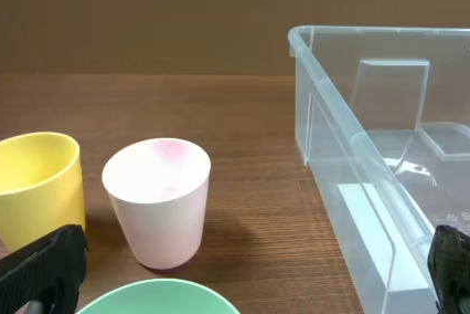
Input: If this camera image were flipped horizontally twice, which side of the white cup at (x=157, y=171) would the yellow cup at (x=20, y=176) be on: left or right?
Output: left
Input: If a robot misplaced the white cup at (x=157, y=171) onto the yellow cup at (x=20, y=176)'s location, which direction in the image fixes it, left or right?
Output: right
